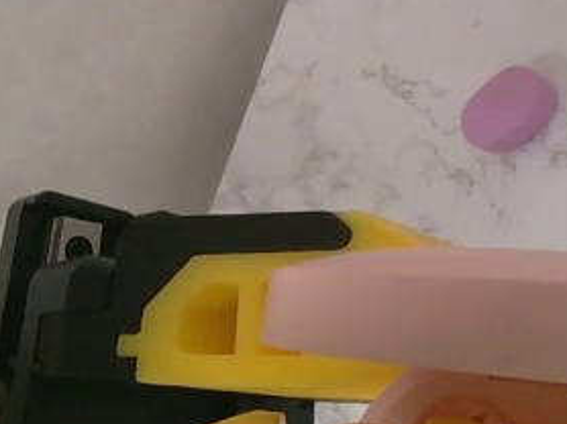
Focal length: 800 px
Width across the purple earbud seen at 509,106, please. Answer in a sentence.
To grasp the purple earbud seen at 509,106, the gripper must open about 58 mm.

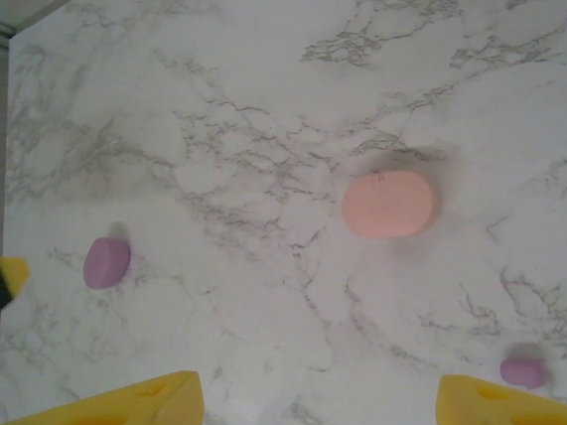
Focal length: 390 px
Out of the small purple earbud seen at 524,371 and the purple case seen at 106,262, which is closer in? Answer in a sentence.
Comparing how far the small purple earbud seen at 524,371 and the purple case seen at 106,262 are from the camera, the nearer is the small purple earbud.

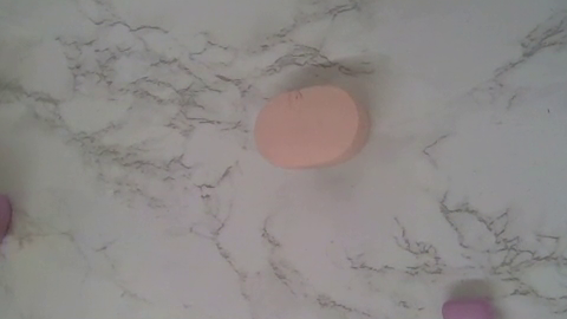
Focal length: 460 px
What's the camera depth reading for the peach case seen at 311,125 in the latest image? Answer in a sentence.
Relative to the camera, the peach case seen at 311,125 in the latest image sits at a depth of 236 mm.

